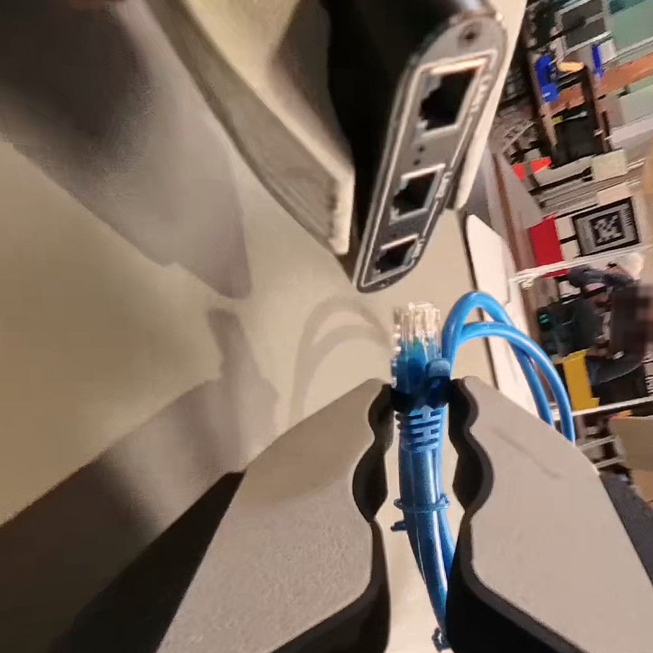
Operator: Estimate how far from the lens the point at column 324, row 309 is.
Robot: ~20.9 cm
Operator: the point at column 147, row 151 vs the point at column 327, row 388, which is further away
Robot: the point at column 327, row 388
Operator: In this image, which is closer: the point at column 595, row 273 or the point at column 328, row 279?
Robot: the point at column 328, row 279
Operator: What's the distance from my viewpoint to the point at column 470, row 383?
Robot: ~11.7 cm
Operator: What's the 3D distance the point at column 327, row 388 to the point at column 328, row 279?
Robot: ~4.8 cm
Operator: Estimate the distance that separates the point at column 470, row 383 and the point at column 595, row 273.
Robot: ~228.7 cm
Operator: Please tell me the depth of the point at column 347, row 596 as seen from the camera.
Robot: ~6.6 cm
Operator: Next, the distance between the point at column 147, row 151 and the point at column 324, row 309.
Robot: ~7.8 cm
